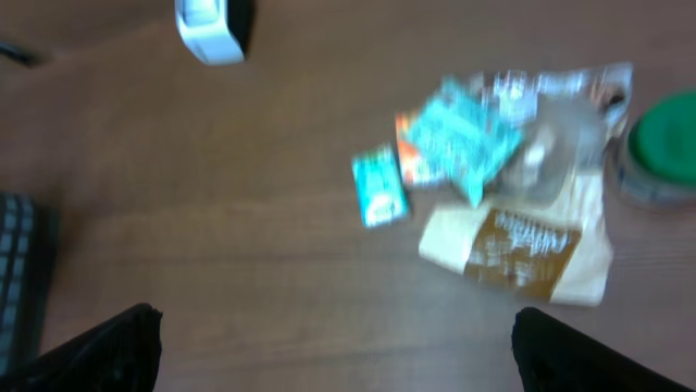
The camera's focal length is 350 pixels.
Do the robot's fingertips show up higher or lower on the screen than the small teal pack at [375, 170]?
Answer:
Lower.
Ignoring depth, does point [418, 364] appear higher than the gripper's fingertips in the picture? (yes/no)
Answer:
No.
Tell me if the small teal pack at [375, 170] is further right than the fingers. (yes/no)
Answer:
Yes.
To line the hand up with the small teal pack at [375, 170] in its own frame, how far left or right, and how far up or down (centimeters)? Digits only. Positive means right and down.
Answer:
(3.1, 6.4)
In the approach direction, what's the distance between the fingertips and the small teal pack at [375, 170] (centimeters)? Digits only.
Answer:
28.8
